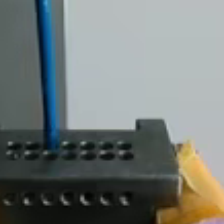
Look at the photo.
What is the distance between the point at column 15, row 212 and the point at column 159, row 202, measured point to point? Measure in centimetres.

2.7cm

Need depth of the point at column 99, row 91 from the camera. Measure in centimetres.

75.7cm

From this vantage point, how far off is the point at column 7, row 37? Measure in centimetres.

29.3cm

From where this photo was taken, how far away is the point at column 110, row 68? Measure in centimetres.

74.5cm

